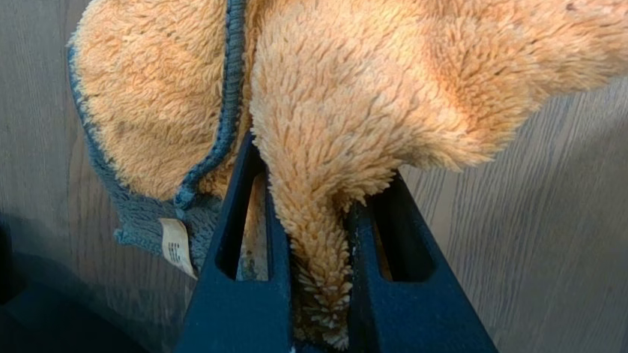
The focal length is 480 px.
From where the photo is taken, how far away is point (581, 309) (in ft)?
1.806

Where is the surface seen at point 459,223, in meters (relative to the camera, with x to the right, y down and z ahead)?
(0.143, 0.046, 0.501)

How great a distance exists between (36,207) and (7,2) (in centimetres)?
21.0

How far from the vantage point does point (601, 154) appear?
0.486m

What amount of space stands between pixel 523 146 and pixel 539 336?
0.224 meters

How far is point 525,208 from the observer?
0.499 metres

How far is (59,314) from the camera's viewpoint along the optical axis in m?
0.489

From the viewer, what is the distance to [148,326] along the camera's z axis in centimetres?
54.1

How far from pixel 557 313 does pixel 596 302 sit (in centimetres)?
4.3

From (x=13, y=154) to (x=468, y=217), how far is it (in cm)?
46.6

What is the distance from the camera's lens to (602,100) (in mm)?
465

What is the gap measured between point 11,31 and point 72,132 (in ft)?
0.360

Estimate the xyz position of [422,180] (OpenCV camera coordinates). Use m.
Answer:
(0.103, 0.004, 0.484)

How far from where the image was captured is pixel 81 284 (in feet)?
1.713

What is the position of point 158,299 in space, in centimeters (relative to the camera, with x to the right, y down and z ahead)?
(-17.4, 13.6, 52.9)

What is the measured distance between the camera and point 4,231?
1.639ft

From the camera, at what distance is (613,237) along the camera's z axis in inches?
20.58

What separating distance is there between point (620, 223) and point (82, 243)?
559 mm
